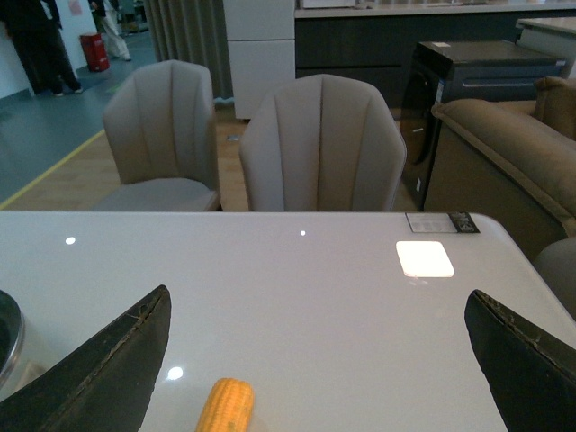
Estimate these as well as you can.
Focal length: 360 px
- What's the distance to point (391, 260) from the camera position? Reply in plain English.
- Roughly 67.6 cm.
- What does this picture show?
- A pale table with a few small items on it, seen between two dark gripper fingers, with padded chairs and a kitchen-like area behind it.
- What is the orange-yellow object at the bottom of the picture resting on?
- The pale table.
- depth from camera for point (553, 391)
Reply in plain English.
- 7.1 cm or so.
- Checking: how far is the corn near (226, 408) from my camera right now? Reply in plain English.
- Roughly 36.3 cm from the viewpoint.
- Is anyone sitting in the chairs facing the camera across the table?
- No, they are empty.
